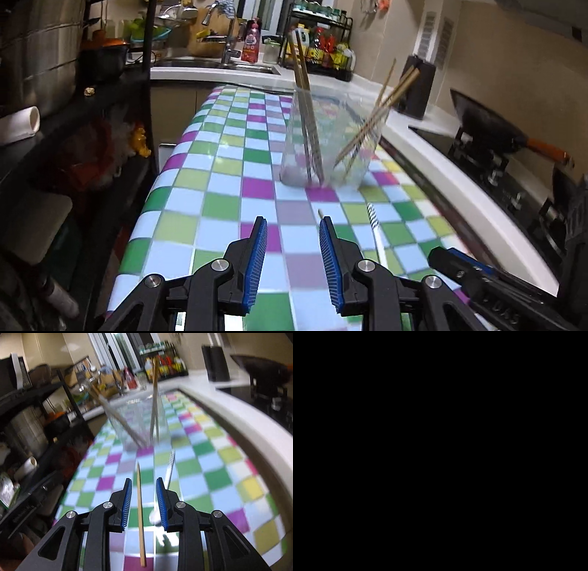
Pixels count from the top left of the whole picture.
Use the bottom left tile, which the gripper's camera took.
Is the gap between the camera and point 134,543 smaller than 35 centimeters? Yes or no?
yes
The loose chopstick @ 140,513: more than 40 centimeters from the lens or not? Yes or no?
no
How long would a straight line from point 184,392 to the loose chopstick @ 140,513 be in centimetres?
about 73.8 centimeters
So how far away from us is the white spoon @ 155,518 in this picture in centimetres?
about 17.5 centimeters
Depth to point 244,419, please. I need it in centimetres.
about 22.5 centimeters
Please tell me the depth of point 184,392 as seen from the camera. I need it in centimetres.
about 69.1 centimeters
